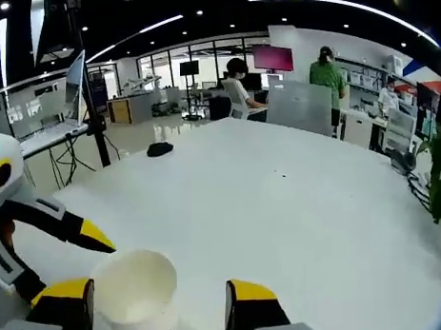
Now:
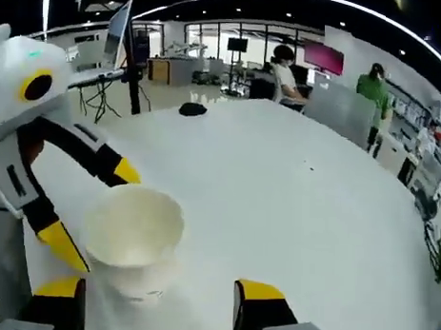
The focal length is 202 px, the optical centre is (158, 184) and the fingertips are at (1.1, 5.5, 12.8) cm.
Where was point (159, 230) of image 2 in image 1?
[156, 283]
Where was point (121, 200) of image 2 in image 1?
[119, 268]
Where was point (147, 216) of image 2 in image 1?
[143, 275]
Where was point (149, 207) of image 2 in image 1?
[143, 267]
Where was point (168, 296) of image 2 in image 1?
out of view
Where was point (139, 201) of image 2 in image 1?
[134, 265]
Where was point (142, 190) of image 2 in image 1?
[134, 255]
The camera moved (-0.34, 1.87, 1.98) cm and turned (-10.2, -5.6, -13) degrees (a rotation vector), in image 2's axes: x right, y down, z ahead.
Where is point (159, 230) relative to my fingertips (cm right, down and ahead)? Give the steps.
Same point in image 1: (156, 283)
Lens distortion: too large to triangulate
Estimated depth ≈ 15.0 cm
Right of the camera = (x - centre x) * depth / focal length = (159 - 158) * 15.0 / 202 = 0.1 cm
Down from the camera = (y - centre y) * depth / focal length = (230 - 184) * 15.0 / 202 = 3.4 cm
Offset = (right, down, depth) - fingertips = (0.1, 3.4, 15.0) - (1.1, 5.5, 12.8) = (-1.0, -2.1, 2.2) cm
Between the fingers? no
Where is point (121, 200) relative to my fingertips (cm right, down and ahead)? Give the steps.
Same point in image 1: (119, 268)
Lens distortion: too large to triangulate
Estimated depth ≈ 15.9 cm
Right of the camera = (x - centre x) * depth / focal length = (121 - 158) * 15.9 / 202 = -2.9 cm
Down from the camera = (y - centre y) * depth / focal length = (200 - 184) * 15.9 / 202 = 1.3 cm
Offset = (right, down, depth) - fingertips = (-2.9, 1.3, 15.9) - (1.1, 5.5, 12.8) = (-4.0, -4.2, 3.1) cm
Between the fingers? no
